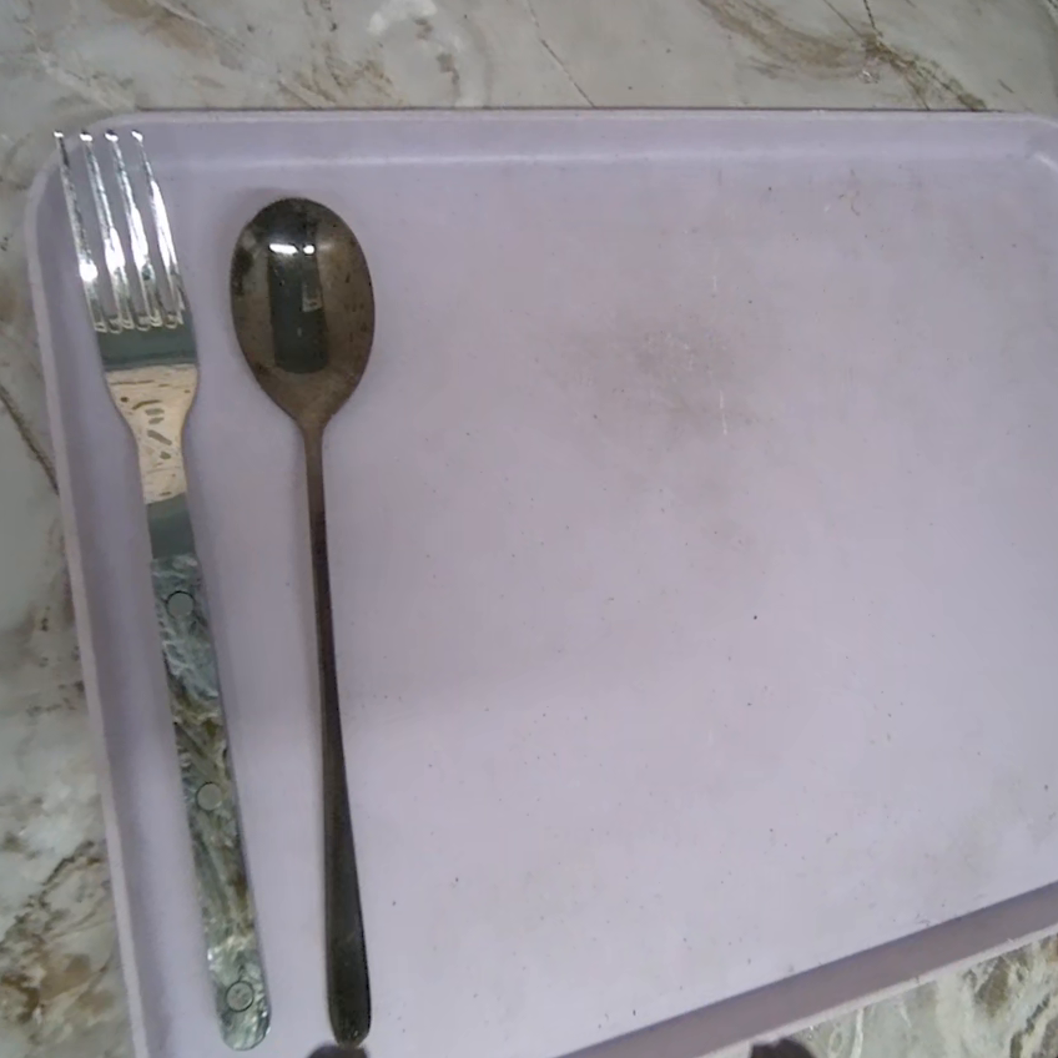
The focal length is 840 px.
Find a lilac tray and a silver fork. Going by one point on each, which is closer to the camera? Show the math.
Lilac tray: pixel (804, 703), depth ≈ 26.2 cm
Silver fork: pixel (139, 313), depth ≈ 22.4 cm
Comparison: 22.4 < 26.2
Answer: silver fork
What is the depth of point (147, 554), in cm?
21.5
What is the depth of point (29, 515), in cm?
21.4
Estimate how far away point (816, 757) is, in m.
0.26
